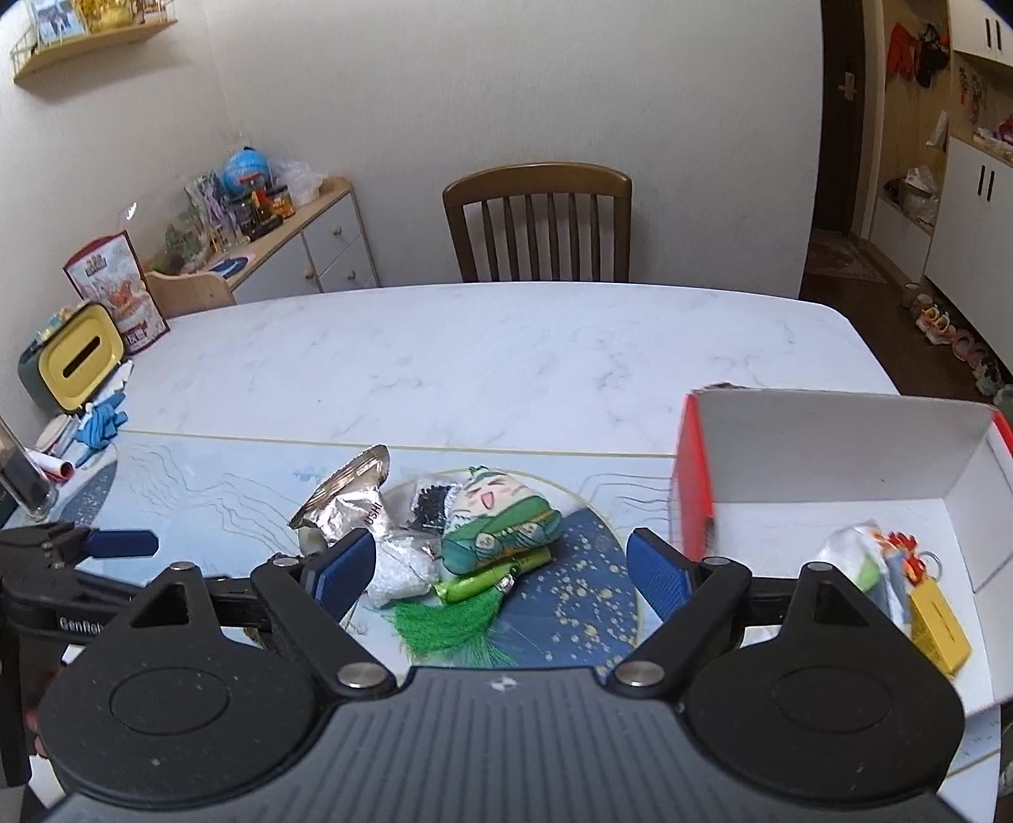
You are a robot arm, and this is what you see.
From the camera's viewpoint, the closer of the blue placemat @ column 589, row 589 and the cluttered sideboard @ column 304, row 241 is the blue placemat.
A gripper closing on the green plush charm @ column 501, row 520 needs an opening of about 5.7 centimeters.
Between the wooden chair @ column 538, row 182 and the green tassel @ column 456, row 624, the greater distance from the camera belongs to the wooden chair.
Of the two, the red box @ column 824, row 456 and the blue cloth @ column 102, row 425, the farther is the blue cloth.
